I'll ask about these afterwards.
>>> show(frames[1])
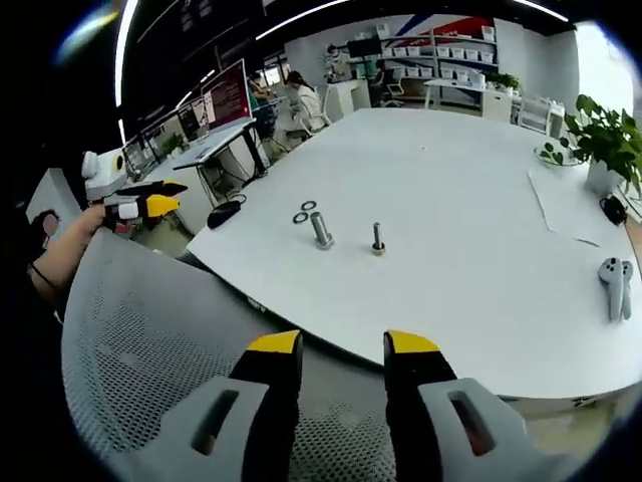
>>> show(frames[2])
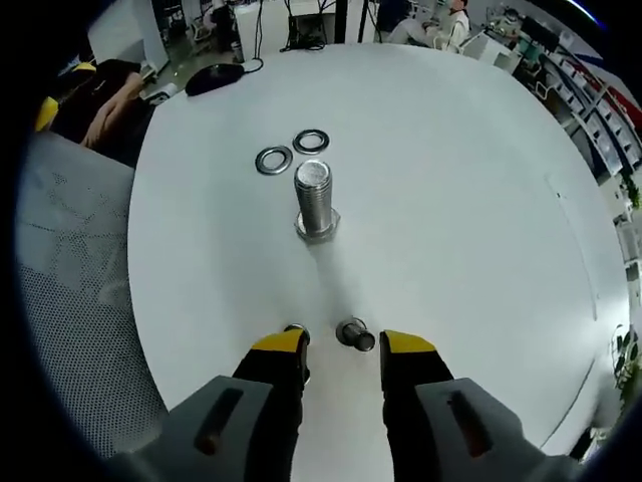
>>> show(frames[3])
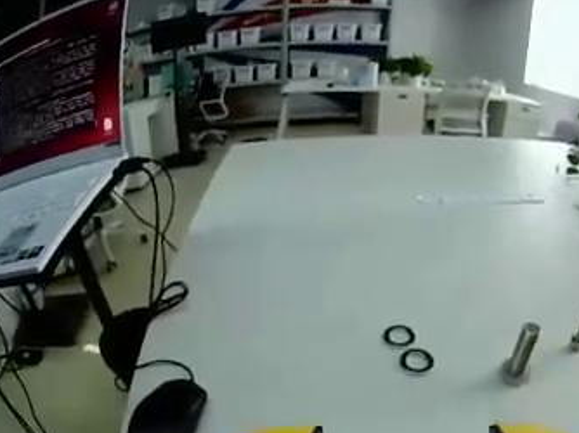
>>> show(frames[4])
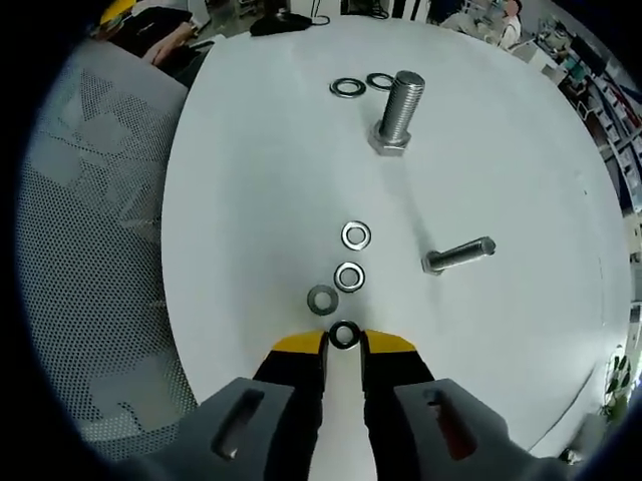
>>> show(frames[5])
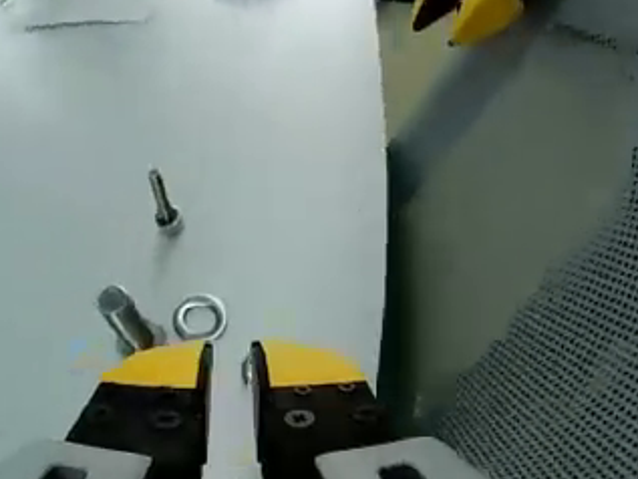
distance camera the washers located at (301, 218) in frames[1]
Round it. 44 centimeters
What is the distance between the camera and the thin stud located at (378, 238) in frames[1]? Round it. 32 centimeters
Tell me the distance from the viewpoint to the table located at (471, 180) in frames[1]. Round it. 41 centimeters
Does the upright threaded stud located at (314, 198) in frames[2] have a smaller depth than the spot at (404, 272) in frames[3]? yes
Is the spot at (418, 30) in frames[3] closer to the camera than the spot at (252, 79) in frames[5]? no
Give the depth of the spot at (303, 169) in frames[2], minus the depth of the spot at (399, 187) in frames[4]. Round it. -4 centimeters
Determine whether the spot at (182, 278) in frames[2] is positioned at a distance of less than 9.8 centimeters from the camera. no
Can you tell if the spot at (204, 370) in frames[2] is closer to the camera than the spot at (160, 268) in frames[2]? yes
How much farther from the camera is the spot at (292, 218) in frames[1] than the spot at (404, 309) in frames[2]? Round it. 31 centimeters
